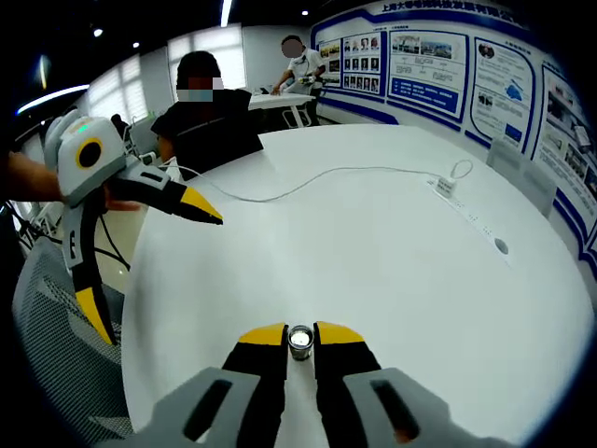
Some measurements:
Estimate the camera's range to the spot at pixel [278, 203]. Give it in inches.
12.2 in
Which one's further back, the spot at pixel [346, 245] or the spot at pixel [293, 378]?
the spot at pixel [346, 245]
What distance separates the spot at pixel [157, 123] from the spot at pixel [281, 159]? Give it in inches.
23.7 in
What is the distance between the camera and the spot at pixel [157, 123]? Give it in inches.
21.2 in
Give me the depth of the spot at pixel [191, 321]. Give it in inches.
6.6 in
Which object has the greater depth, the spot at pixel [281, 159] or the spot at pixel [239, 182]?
the spot at pixel [281, 159]
